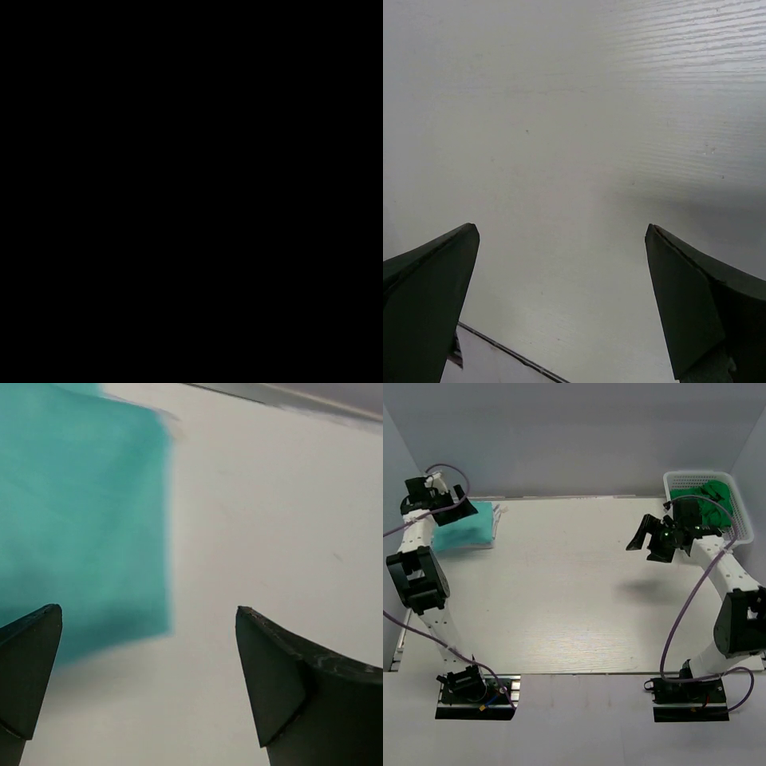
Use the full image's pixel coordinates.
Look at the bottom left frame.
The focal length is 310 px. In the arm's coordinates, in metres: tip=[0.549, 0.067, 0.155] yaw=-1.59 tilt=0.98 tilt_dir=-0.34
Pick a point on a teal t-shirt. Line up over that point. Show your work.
Teal t-shirt: pixel (29, 503)
Going straight down, the gripper lands at: (95, 601)
Offset right in the picture ≈ -0.049 m
Offset up in the picture ≈ 0.073 m
Picture right, in the arm's axes = (cos(yaw), sin(yaw)) = (cos(-1.59), sin(-1.59)) = (-0.019, -1.000)
Picture up, in the arm's axes = (-sin(yaw), cos(yaw)) = (1.000, -0.019)
Move = offset right * picture right + offset up * picture up = -0.049 * (-0.019, -1.000) + 0.073 * (1.000, -0.019) = (0.074, 0.048) m
New position = tip + move = (0.549, 0.067) + (0.074, 0.048) = (0.623, 0.115) m
Length of the move = sqrt(0.074^2 + 0.048^2) = 0.088 m
Lined up before moving (within 0.02 m)? 0.088 >= 0.02, so no
